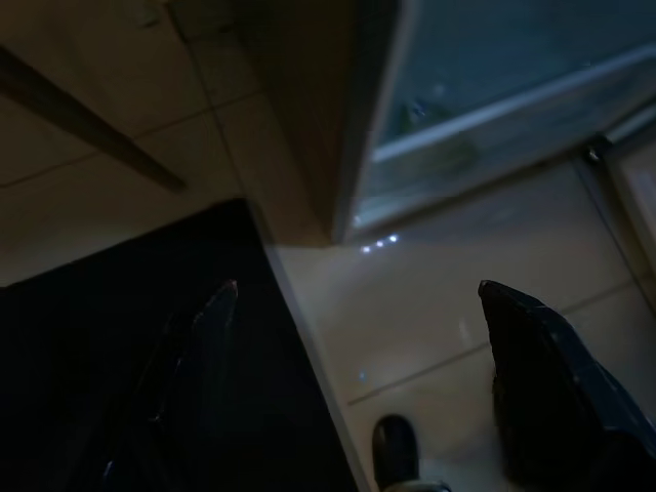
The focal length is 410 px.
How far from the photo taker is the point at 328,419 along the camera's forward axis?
25.67 inches

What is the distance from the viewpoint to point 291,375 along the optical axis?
25.99 inches

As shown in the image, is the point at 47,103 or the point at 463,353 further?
the point at 463,353

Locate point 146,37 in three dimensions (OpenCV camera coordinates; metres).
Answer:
(-0.356, -0.408, 0.797)

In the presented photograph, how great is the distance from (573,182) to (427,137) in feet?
1.454

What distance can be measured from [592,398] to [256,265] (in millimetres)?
643

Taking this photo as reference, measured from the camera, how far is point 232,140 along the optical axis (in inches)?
29.01

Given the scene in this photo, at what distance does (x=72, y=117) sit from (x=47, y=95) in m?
0.035

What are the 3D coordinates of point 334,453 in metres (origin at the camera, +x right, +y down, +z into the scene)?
(0.011, 0.327, 0.644)

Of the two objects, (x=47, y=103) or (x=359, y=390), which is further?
(x=359, y=390)

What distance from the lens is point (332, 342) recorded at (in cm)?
67.2

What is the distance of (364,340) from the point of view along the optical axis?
675mm

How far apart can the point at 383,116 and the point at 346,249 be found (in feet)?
1.477

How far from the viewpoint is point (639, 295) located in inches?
27.44

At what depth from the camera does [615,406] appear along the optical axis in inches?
2.55

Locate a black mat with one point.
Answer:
[124,388]

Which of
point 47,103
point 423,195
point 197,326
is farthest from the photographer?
point 423,195

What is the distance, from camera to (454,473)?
645 millimetres
